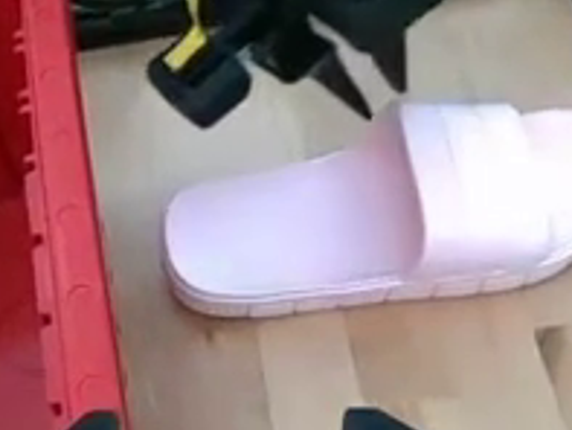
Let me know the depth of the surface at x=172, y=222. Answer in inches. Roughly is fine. I'd say 20 inches.
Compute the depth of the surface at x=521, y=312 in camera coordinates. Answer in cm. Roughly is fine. About 51 centimeters from the camera.
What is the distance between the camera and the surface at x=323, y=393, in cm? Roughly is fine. Somewhere near 49 centimeters.
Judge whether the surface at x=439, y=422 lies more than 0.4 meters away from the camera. Yes
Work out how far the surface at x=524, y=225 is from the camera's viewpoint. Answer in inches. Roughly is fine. Approximately 19 inches.
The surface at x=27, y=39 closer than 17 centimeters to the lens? No
